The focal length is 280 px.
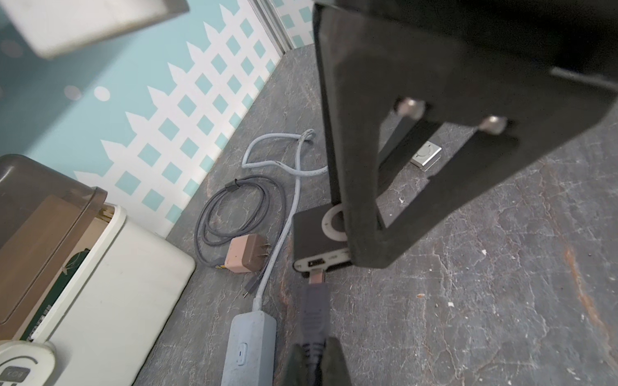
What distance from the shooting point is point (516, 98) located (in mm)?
58

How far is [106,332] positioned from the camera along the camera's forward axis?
309 millimetres

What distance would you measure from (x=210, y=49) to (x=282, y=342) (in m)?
0.564

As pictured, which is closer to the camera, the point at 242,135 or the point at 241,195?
the point at 241,195

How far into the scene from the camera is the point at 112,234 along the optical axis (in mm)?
308

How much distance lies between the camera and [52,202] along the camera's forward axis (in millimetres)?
277

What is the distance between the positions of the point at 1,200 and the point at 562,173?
507 mm

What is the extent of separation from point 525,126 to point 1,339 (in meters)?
0.396

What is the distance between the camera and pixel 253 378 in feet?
0.813

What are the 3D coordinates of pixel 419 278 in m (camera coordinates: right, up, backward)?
(0.103, -0.075, -0.253)

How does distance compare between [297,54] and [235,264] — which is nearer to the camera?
[235,264]

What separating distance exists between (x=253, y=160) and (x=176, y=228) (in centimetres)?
18.2

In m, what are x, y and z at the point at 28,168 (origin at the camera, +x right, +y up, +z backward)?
(-0.268, 0.022, -0.267)

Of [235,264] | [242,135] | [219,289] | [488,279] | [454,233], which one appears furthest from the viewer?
[242,135]

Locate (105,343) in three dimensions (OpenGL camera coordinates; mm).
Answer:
(-231, -161, -309)

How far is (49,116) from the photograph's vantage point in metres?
0.409

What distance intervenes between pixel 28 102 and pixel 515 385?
0.621 meters

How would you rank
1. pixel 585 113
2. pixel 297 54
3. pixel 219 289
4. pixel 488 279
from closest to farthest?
pixel 585 113 < pixel 488 279 < pixel 219 289 < pixel 297 54

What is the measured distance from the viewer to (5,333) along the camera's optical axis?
9.70 inches

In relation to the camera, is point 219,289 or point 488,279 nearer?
point 488,279

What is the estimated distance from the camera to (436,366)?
0.690 feet

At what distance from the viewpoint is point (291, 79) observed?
607mm

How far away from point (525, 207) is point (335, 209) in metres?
0.219
